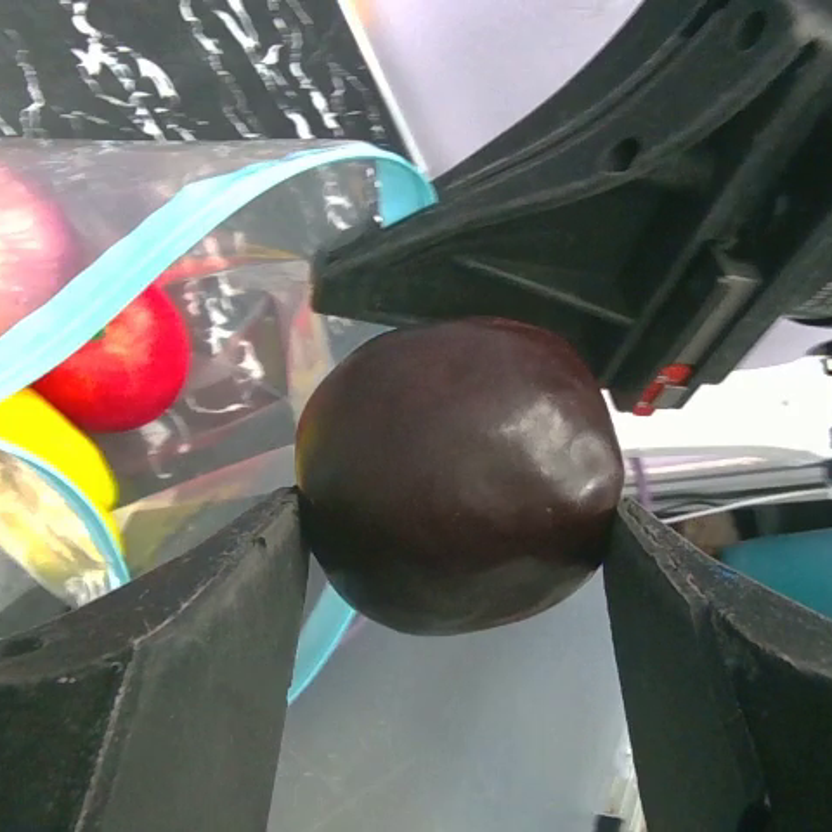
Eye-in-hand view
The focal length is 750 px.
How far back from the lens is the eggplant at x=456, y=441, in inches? 4.9 in
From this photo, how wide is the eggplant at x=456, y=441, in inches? 2.3 in
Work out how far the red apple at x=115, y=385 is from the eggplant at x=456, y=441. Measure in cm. 25.5 cm
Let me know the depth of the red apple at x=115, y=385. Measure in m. 0.329 m
